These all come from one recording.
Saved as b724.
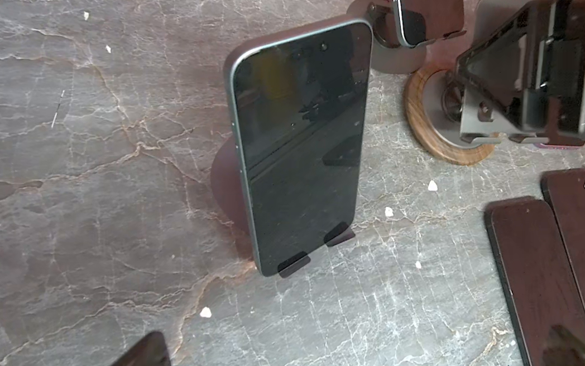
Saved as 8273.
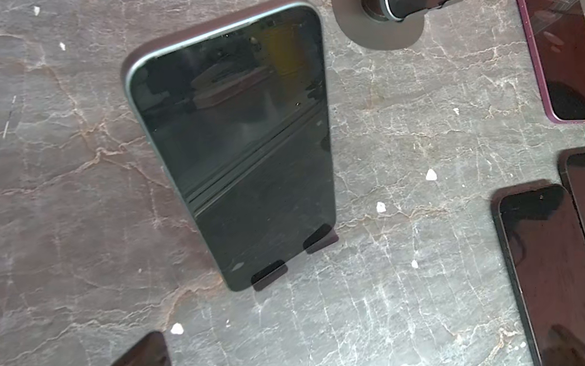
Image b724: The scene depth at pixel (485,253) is 11.9 in.
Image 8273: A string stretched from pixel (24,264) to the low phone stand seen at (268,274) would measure 5.2 in.
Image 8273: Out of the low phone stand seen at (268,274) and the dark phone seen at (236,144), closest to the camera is the dark phone.
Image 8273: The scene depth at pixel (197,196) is 6.4 in.
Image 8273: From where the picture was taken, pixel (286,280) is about 9.9 in away.
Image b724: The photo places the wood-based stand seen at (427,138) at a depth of 12.1 in.
